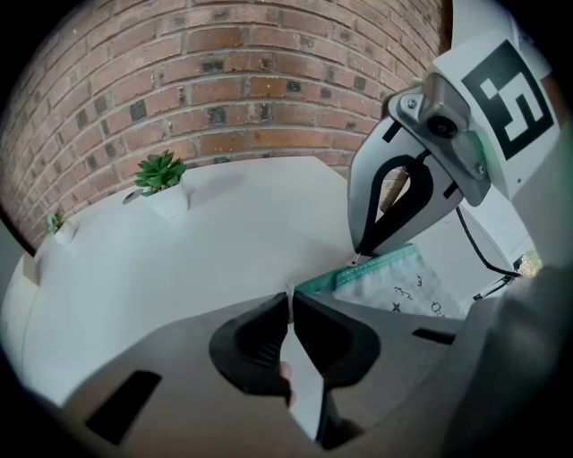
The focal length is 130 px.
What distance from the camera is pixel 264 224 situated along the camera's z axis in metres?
0.17

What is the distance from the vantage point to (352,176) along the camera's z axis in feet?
0.32

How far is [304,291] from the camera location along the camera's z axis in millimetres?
119

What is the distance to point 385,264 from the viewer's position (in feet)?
0.38

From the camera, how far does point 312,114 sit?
0.934 feet

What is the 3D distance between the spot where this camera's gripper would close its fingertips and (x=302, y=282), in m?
0.01

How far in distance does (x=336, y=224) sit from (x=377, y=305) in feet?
0.38

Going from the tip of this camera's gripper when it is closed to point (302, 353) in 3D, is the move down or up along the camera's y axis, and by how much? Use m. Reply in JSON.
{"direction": "down", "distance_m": 0.042}

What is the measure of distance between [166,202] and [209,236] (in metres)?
0.08

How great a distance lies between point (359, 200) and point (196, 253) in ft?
0.56

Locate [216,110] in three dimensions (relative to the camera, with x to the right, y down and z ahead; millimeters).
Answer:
(-155, -256, 217)

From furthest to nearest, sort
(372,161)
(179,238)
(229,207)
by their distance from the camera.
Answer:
1. (229,207)
2. (179,238)
3. (372,161)

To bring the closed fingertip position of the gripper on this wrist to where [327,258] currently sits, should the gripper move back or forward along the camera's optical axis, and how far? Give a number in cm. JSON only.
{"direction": "forward", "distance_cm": 3.3}

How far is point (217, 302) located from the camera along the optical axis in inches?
4.05

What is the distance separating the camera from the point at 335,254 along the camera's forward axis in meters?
0.15

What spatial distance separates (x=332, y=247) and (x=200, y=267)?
0.15m

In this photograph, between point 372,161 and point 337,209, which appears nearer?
point 372,161

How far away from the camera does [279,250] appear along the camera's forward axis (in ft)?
0.48

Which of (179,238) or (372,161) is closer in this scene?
(372,161)

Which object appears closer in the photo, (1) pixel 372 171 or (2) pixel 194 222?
(1) pixel 372 171

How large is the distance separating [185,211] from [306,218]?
18.2cm

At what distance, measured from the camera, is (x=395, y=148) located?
2.89 inches

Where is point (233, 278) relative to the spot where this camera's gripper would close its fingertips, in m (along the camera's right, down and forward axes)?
(-0.060, -0.005, 0.010)

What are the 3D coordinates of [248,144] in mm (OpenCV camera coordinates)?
(-97, -210, 299)

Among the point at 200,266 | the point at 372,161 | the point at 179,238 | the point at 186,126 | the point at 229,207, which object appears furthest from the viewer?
the point at 186,126

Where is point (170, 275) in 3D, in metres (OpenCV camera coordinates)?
(-0.124, 0.050, 0.112)

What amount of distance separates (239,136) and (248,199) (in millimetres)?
198
